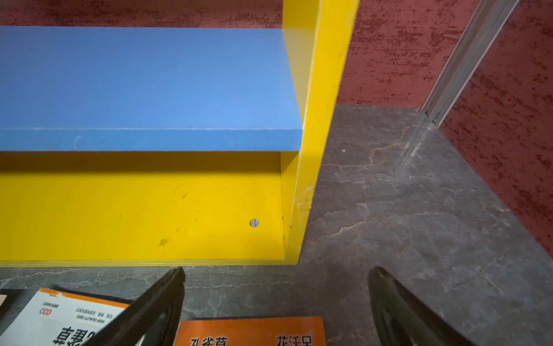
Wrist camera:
- Euclidean distance to the blue board seen at (100, 89) from fingertips: 14.0 cm
